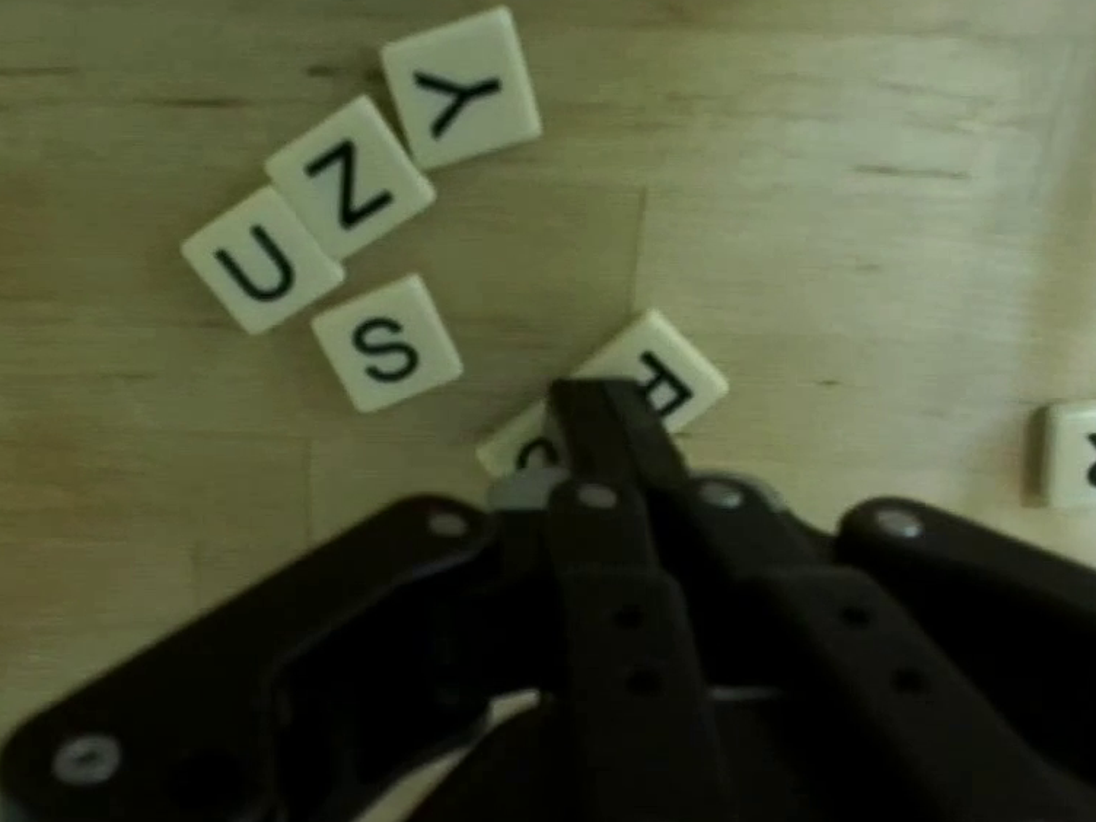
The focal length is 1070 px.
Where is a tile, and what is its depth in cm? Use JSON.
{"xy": [456, 75], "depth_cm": 14.9}
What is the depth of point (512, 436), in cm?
17.6
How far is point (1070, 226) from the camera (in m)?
0.159
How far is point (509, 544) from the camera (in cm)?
12.8
